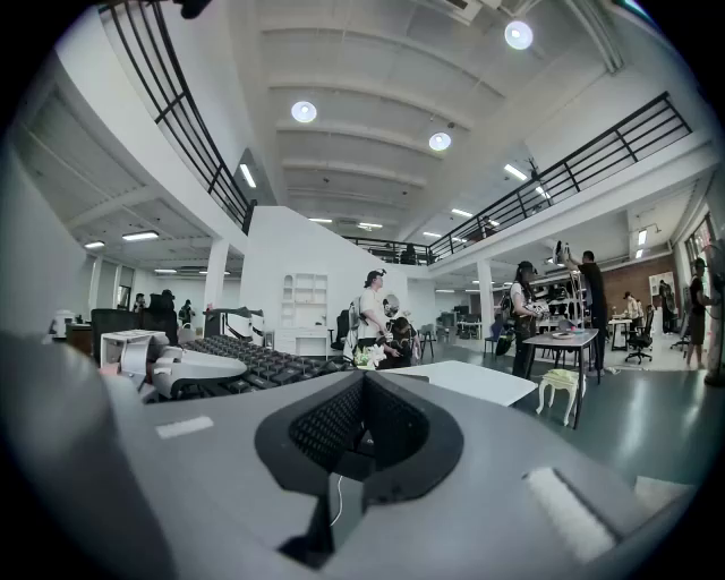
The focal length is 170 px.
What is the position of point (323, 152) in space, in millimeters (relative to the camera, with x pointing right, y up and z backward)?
(-1303, 4120, -4347)

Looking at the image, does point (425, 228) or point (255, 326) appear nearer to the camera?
point (255, 326)

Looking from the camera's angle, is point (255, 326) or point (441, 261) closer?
point (255, 326)

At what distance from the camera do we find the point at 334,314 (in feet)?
11.406

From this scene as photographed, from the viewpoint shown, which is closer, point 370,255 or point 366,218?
point 370,255

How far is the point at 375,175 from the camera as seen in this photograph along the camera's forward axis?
16.566 ft

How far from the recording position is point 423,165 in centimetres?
478.5

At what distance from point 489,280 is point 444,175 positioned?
379.8 cm

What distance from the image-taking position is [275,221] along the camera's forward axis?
11.325 feet

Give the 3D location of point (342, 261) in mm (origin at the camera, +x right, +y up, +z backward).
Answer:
(-515, 575, -3706)

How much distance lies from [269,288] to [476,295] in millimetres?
6936

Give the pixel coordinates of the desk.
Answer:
(476,381)

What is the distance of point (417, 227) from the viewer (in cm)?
669.8

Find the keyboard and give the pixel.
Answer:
(255,363)

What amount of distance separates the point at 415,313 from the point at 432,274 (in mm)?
1371

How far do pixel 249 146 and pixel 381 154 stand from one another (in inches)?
144.92

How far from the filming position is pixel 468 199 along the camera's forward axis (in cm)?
515.0

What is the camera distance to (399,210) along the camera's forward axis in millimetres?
6846

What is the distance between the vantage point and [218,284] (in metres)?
2.338
